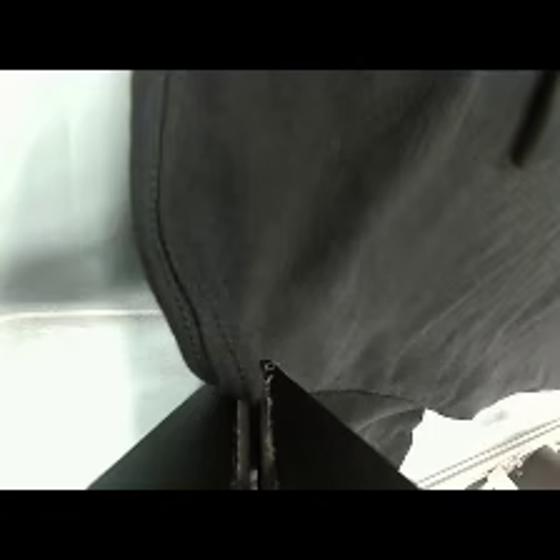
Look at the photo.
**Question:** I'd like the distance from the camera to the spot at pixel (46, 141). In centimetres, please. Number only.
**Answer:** 11.7

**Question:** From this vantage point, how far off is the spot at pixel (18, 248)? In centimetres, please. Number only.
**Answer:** 12.8

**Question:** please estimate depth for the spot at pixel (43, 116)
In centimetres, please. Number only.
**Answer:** 11.4

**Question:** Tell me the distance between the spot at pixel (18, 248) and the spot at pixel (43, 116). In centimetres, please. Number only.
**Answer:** 3.0

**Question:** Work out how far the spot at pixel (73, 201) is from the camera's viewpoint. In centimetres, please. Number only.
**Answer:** 12.8

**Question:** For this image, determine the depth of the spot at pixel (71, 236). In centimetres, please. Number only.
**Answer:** 13.3

